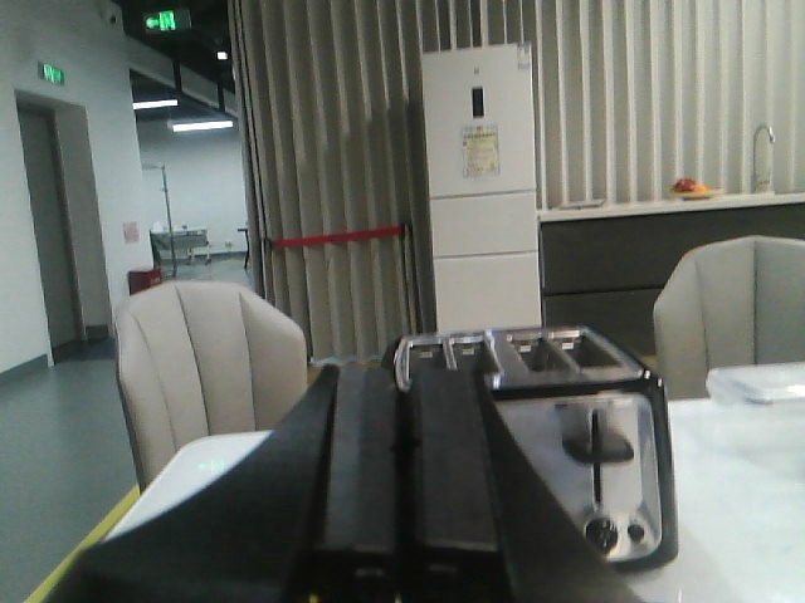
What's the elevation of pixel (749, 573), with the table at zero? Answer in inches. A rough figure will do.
Its height is 0 inches.
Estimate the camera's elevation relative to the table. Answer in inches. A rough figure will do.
It's 14 inches up.
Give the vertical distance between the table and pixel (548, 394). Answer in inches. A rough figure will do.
Its height is 7 inches.
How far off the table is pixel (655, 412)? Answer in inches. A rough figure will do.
Its height is 6 inches.
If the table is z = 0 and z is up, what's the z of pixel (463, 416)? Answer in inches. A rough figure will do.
It's 12 inches up.
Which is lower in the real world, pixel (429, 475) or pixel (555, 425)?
It's pixel (555, 425).
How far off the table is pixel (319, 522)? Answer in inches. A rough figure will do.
Its height is 12 inches.
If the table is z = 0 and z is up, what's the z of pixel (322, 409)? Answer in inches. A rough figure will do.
It's 12 inches up.
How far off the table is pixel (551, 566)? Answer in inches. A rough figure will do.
Its height is 12 inches.
